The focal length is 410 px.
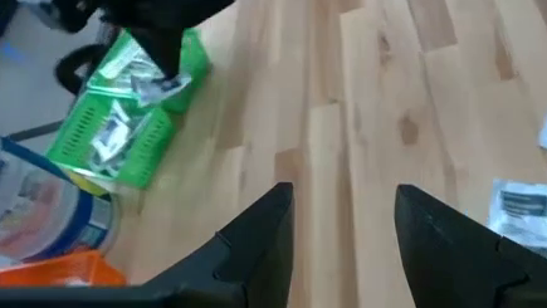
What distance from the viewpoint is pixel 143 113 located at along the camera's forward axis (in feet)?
1.794

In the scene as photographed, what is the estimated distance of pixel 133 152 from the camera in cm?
49.9

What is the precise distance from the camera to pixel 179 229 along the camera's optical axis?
1.572ft

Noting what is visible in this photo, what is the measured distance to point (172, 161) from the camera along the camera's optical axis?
537 mm

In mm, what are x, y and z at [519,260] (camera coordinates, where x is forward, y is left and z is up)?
(63, -40, -17)

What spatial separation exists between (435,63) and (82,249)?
0.447 m

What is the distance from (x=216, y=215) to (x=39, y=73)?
2697 mm

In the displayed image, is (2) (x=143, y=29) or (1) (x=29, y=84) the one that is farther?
(1) (x=29, y=84)

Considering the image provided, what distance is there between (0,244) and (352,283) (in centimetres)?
34.4

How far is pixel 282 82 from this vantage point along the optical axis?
51.7cm

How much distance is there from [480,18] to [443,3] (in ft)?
0.173

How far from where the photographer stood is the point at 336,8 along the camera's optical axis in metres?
0.538

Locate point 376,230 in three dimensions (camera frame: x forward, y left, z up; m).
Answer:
(0.374, -0.096, -0.071)

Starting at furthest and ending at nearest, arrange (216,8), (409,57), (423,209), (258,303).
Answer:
(409,57) > (216,8) > (423,209) > (258,303)

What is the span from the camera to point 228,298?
53 millimetres

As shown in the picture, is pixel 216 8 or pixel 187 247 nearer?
pixel 216 8

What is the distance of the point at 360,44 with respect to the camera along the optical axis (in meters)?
0.489

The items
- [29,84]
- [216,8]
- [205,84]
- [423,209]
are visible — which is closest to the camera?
[423,209]

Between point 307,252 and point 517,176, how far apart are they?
0.667 feet

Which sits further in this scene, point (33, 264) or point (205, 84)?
point (205, 84)

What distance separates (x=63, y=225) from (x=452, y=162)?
15.98 inches

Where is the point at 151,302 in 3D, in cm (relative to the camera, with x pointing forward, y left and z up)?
(3.6, 1.0, -1.2)

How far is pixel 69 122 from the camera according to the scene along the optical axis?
579mm
